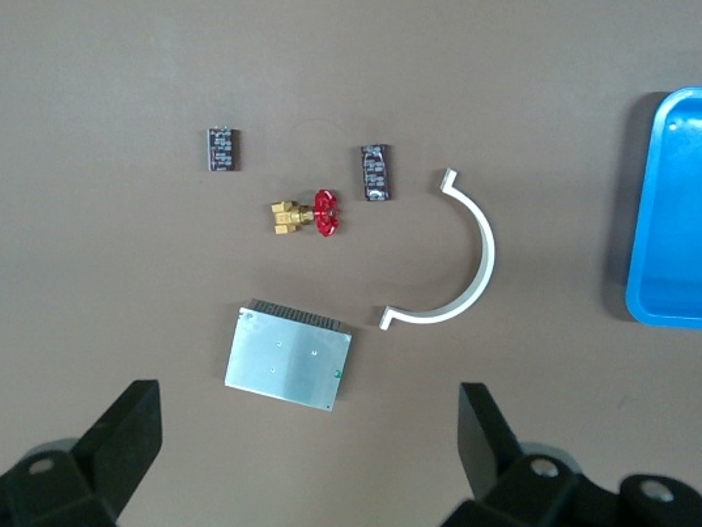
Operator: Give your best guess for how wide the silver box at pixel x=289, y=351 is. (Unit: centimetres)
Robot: ~12.6 centimetres
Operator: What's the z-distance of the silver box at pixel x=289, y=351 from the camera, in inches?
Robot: ~22.7 inches
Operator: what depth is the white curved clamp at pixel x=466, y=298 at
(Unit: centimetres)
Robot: ~57.5 centimetres
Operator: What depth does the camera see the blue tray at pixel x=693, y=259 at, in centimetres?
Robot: ~58.1 centimetres
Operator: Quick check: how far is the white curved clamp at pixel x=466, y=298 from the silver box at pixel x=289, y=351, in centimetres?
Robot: ~20.9 centimetres
